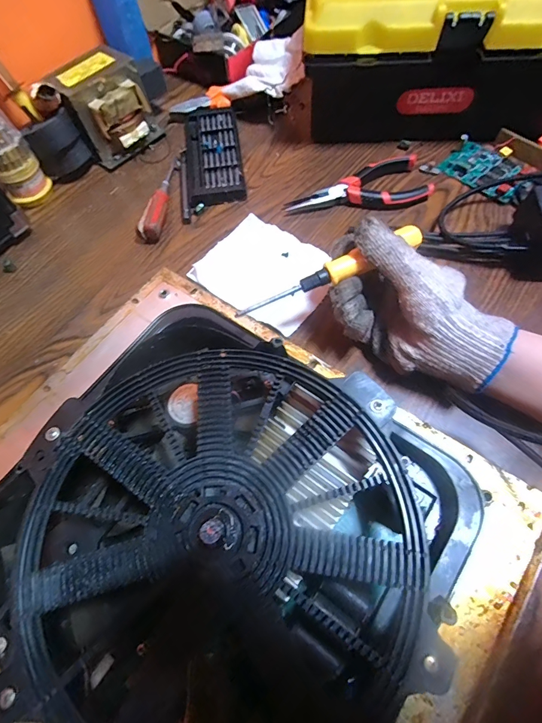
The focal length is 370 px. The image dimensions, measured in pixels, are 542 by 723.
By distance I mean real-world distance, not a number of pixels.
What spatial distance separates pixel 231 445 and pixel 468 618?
197 millimetres

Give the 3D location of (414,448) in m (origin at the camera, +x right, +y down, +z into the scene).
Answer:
(0.108, 0.066, 0.280)

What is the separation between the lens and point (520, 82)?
1.275 ft

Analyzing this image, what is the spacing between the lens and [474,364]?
27.2cm

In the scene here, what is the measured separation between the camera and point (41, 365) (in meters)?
0.344

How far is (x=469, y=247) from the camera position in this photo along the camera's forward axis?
14.55 inches

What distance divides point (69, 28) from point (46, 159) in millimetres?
394

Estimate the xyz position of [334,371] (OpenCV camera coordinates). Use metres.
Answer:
(0.056, 0.009, 0.330)

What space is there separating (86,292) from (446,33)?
1.410 feet

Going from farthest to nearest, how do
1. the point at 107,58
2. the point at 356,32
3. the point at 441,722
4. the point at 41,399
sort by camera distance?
the point at 107,58 → the point at 356,32 → the point at 41,399 → the point at 441,722

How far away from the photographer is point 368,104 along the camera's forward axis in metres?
0.427

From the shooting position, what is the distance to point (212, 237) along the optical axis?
1.339 feet

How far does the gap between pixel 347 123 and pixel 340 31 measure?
0.093m

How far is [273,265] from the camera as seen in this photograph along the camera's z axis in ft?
1.276

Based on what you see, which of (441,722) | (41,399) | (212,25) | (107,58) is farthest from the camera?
(212,25)

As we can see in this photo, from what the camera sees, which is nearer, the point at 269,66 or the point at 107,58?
the point at 107,58

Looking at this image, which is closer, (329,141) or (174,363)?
(174,363)

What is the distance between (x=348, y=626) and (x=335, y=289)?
0.752 feet

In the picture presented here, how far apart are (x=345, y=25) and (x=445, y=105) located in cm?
14.1

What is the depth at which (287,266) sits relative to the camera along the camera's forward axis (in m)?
0.387

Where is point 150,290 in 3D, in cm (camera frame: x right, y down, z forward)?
(-12.4, -7.2, 37.7)

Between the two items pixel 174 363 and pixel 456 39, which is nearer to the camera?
pixel 174 363

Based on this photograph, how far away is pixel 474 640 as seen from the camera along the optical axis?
0.788ft
